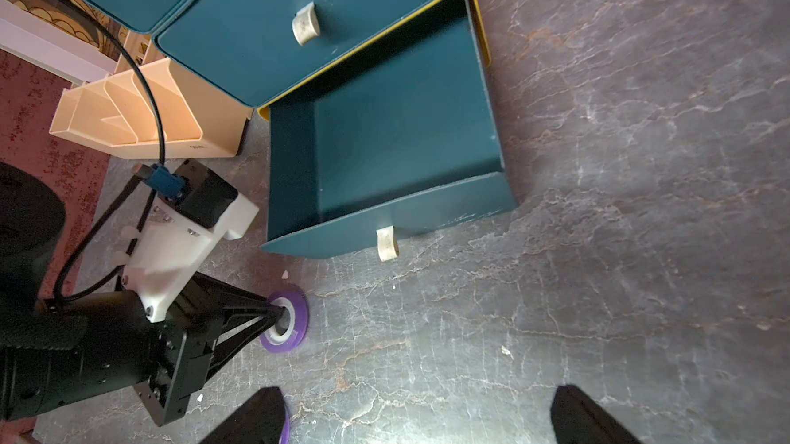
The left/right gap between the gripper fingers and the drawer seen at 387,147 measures 2.5 cm left.
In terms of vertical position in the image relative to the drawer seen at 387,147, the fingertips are further down.
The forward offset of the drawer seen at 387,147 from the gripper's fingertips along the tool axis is 21.4 cm.
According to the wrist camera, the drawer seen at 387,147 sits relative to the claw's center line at 3.3 cm up.
